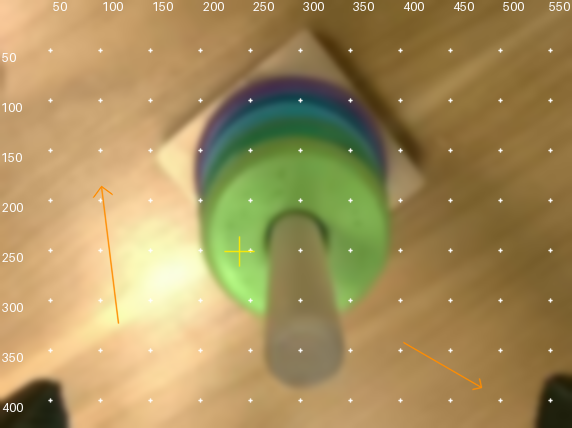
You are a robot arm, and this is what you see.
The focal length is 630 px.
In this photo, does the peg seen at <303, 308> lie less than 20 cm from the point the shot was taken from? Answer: Yes
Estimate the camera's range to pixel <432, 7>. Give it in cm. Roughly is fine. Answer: Looks like 27 cm.
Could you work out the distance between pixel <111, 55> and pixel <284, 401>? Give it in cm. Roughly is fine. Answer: It comes to 18 cm.
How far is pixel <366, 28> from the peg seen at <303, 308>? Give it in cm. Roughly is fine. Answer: roughly 19 cm
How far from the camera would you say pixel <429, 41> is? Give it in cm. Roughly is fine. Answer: Pixel <429, 41> sits about 27 cm away.
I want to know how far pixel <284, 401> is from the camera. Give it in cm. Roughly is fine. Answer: Roughly 32 cm.
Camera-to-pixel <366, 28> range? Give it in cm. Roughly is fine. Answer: Roughly 27 cm.
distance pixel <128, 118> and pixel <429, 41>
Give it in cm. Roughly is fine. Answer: Approximately 14 cm.
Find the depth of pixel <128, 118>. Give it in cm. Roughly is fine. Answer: About 28 cm.
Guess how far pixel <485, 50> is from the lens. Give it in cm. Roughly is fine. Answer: It's roughly 28 cm from the lens.
